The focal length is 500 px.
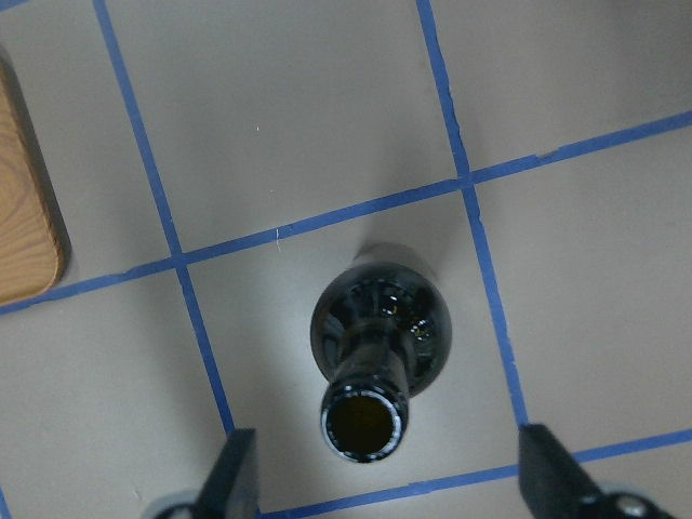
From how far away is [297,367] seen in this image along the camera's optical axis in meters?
0.420

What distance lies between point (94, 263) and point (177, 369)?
0.115 m

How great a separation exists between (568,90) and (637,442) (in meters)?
0.280

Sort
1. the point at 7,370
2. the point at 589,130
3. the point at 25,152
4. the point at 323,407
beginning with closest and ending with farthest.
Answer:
the point at 323,407 < the point at 589,130 < the point at 25,152 < the point at 7,370

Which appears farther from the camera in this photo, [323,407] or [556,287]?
[556,287]

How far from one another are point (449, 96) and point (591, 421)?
0.278m

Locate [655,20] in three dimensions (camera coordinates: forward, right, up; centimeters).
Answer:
(35.7, 22.0, 17.2)

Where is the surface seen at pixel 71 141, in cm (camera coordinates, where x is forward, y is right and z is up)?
(41.6, -22.9, 9.8)

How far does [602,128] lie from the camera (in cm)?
37.1

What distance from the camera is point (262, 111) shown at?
39.6 centimetres

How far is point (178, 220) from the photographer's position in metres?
0.415

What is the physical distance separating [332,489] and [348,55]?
0.356 metres

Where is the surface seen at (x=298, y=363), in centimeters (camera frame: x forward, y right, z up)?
(41.9, -4.1, -8.7)

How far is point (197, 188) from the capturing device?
41.0 cm

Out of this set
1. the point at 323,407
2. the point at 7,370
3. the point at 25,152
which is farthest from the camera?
the point at 7,370

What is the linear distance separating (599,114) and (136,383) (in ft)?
1.419

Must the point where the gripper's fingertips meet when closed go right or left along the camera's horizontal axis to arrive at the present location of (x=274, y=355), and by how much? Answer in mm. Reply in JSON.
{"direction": "left", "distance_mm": 74}

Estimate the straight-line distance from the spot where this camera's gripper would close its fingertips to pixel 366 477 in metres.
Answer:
0.294

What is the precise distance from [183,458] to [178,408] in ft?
0.154

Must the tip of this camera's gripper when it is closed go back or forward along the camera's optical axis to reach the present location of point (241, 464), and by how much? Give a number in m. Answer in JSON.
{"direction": "back", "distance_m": 0.032}

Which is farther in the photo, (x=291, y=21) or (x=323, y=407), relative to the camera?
(x=291, y=21)

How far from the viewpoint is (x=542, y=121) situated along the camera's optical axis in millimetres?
375

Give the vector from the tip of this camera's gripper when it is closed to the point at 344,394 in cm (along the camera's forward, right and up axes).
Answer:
(2.5, -1.3, 0.8)

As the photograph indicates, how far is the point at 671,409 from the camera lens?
391 millimetres

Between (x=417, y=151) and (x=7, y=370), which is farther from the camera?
(x=7, y=370)

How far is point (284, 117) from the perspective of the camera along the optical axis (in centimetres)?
39.5

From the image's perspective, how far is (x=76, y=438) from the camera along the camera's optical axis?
0.451m
